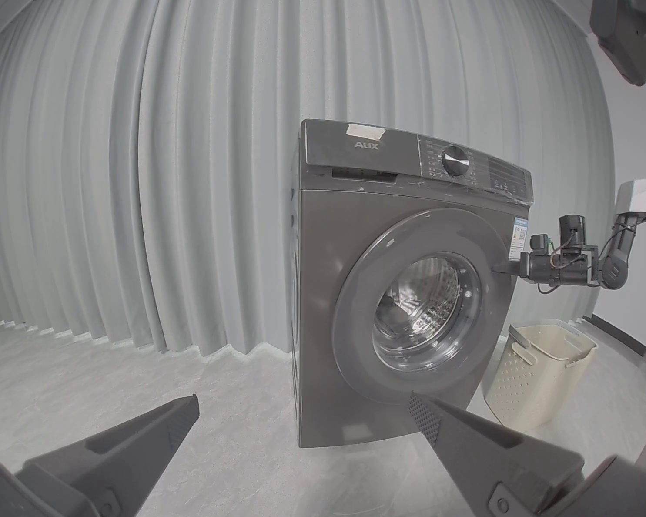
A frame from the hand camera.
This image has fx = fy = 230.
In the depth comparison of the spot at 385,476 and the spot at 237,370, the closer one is the spot at 385,476.
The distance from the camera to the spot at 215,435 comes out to 55 cm.
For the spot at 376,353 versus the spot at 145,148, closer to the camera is the spot at 376,353.
